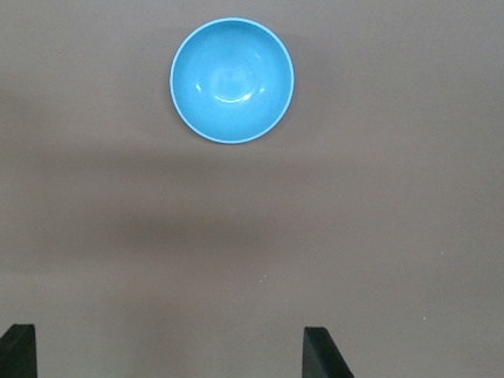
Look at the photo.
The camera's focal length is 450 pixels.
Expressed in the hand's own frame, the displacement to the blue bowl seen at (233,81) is five centimetres right, thirteen centimetres up and thirty-eight centimetres forward.
